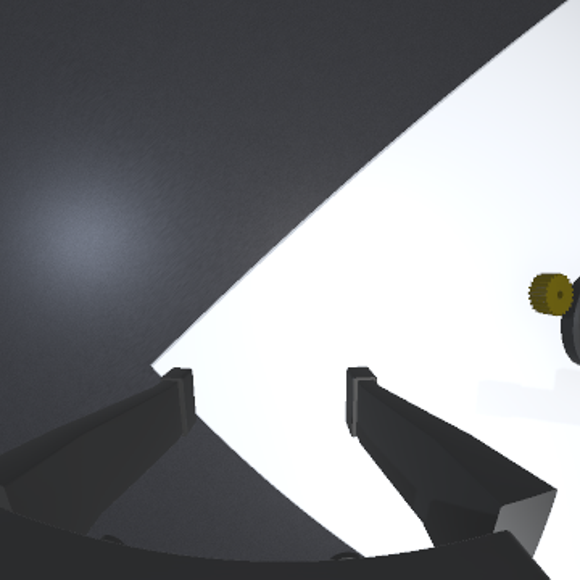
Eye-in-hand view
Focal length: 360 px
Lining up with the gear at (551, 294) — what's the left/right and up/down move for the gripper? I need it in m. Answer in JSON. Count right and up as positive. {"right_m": 0.212, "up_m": 0.041}
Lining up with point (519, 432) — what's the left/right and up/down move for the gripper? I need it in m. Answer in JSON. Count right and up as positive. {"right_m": 0.213, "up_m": -0.084}
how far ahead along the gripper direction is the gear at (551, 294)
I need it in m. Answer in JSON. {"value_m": 0.077}
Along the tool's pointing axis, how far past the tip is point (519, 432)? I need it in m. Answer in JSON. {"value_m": 0.101}
